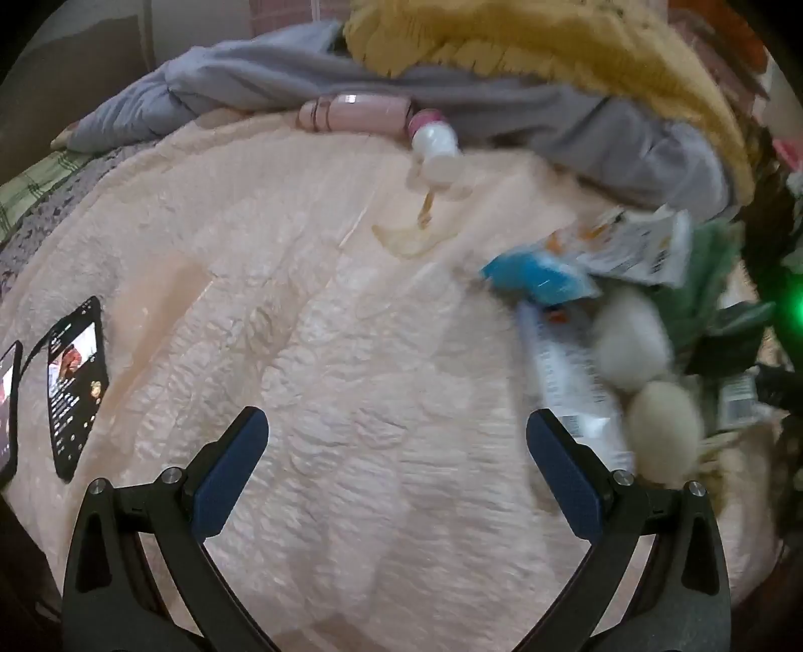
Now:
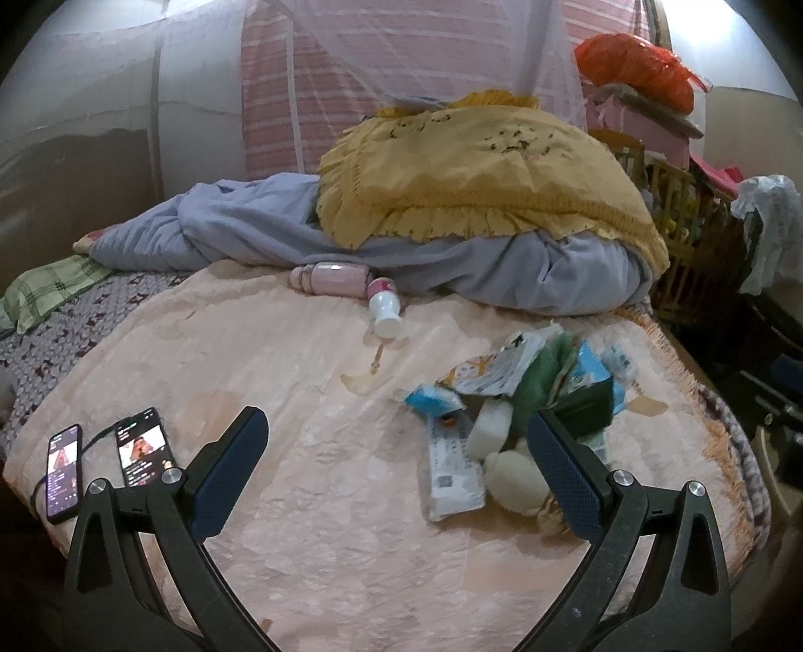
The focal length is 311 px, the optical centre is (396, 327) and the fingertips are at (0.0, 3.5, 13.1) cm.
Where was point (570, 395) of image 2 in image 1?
[730, 311]
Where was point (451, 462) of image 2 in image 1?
[576, 390]
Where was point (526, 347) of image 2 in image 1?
[675, 225]
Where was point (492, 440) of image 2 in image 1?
[653, 358]
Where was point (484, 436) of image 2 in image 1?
[644, 350]
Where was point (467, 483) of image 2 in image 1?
[605, 432]
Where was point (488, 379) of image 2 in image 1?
[619, 258]
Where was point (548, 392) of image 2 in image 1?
[700, 299]
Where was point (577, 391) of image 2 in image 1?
[739, 308]
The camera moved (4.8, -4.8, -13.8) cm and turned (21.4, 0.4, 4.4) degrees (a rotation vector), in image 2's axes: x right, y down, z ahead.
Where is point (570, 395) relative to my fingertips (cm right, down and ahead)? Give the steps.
Same point in image 1: (730, 311)
Lens distortion: too large to triangulate
Estimated depth ≈ 24.0 cm
Right of the camera ≈ 15.4 cm
Down from the camera ≈ 6.0 cm
From the fingertips = (right, down, depth) - fingertips = (15.4, 6.0, 24.0) - (0.0, 3.5, 13.1) = (15.4, 2.5, 10.9) cm
Between the fingers? no
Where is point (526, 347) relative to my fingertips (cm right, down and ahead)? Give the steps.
Same point in image 1: (675, 225)
Lens distortion: too large to triangulate
Estimated depth ≈ 28.9 cm
Right of the camera ≈ 12.9 cm
Down from the camera ≈ 1.9 cm
From the fingertips = (right, down, depth) - fingertips = (12.9, 1.9, 28.9) - (0.0, 3.5, 13.1) = (12.9, -1.6, 15.8) cm
Between the fingers? no
